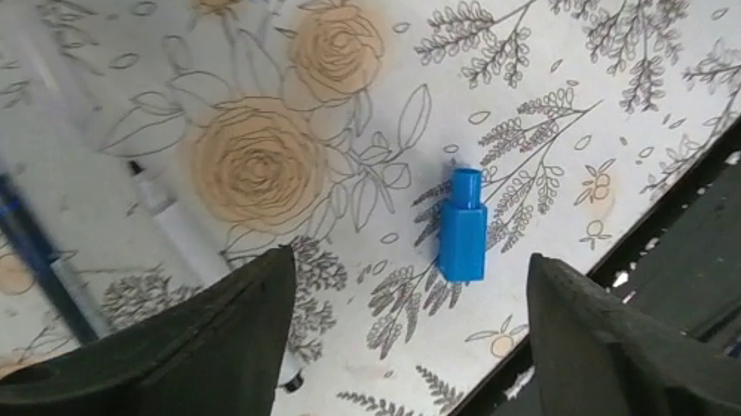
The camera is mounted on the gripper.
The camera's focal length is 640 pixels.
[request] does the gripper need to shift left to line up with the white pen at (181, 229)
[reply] yes
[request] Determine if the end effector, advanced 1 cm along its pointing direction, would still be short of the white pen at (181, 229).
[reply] yes
